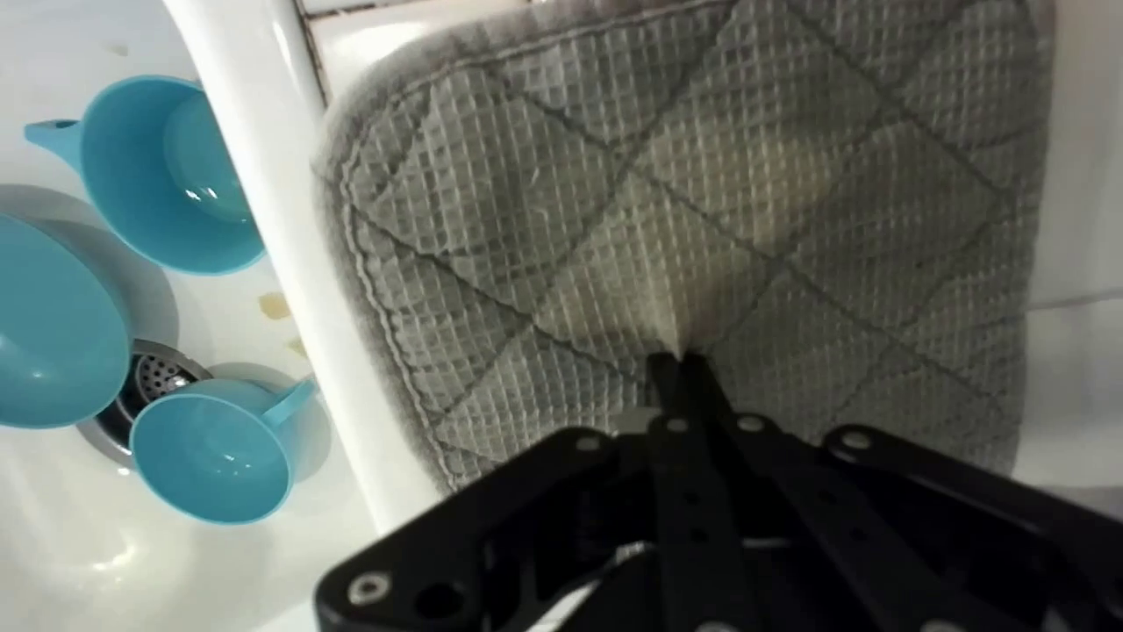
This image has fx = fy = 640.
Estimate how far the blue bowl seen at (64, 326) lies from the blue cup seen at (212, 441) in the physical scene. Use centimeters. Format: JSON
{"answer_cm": 11.1}
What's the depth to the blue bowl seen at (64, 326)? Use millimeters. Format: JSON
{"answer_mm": 387}
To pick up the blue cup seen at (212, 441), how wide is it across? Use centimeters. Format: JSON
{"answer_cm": 10.1}
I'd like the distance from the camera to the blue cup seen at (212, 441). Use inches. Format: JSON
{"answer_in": 17.0}
